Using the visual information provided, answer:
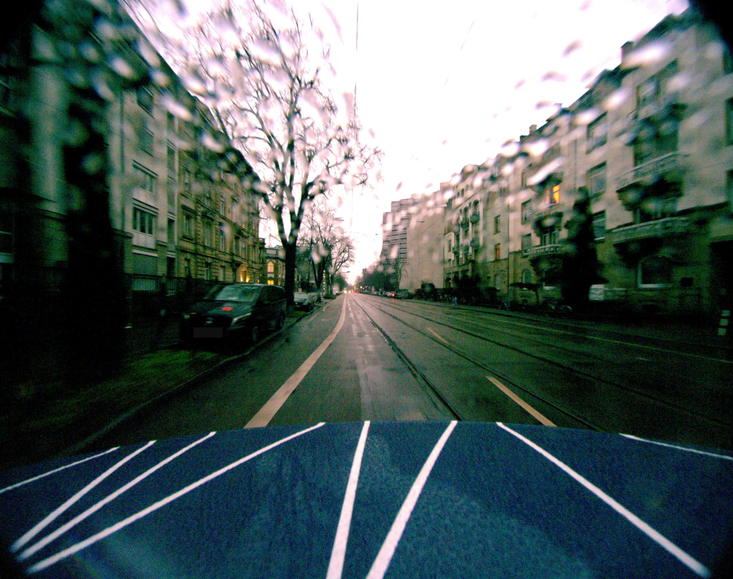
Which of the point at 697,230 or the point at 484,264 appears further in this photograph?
the point at 484,264

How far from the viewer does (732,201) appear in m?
12.5

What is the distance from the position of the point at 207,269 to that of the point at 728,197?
35650 millimetres

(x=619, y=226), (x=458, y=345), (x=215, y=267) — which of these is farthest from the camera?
(x=215, y=267)

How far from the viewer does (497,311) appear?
19364mm

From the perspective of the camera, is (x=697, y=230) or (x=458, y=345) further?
(x=697, y=230)

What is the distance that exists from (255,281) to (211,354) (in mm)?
33681

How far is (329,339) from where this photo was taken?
8.85m

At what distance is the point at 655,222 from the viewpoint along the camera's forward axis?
14236mm

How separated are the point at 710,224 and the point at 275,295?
21222 mm

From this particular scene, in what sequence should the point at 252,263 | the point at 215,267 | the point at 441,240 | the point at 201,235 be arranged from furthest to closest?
the point at 441,240 > the point at 252,263 > the point at 215,267 > the point at 201,235

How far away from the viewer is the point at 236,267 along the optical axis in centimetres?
3148

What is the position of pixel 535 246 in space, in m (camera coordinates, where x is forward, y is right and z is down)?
(24.71, 16.06, -4.37)

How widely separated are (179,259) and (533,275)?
3216 cm

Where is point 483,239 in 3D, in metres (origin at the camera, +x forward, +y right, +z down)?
(33.99, 15.24, -6.93)

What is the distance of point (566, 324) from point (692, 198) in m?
9.64

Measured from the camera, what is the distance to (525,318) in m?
15.4

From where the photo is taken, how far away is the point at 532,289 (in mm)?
21379

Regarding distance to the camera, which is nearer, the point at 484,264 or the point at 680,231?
the point at 680,231

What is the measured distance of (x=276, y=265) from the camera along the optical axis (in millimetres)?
50860

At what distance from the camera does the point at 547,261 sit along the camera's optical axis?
23.3m

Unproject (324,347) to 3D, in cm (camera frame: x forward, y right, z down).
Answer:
(769, -130, 163)

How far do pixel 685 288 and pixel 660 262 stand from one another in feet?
7.83
